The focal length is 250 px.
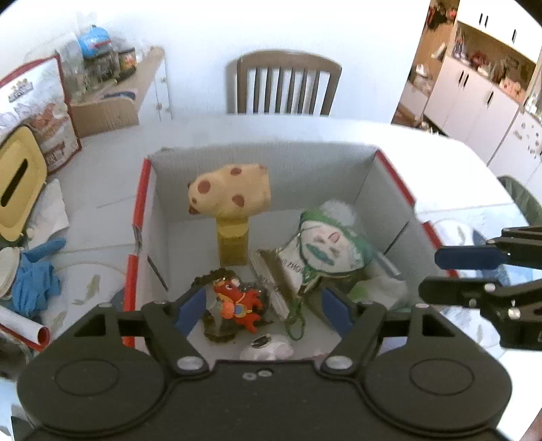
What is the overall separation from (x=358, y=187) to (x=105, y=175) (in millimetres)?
389

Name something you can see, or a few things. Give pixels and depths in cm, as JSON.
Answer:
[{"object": "cardboard box", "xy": [148, 210], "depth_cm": 20.1}]

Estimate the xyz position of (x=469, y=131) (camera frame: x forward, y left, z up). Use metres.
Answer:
(1.573, -1.811, 0.899)

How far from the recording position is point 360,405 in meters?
0.044

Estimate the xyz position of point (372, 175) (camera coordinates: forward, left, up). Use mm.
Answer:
(290, -131, 71)

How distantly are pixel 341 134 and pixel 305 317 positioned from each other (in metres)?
0.381

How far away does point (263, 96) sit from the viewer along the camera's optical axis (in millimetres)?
958

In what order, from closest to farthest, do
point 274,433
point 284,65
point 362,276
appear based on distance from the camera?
point 274,433, point 362,276, point 284,65

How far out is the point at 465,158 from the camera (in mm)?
531

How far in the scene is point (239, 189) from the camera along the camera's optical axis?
0.647ft

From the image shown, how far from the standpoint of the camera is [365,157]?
280mm

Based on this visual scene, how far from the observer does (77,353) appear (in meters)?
0.052

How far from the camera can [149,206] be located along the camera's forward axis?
205mm

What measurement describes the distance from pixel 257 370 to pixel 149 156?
229 mm

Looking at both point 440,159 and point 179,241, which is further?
point 440,159

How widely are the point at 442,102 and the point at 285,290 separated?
263.6cm

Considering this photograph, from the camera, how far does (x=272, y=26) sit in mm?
765

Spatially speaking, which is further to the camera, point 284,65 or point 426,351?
point 284,65
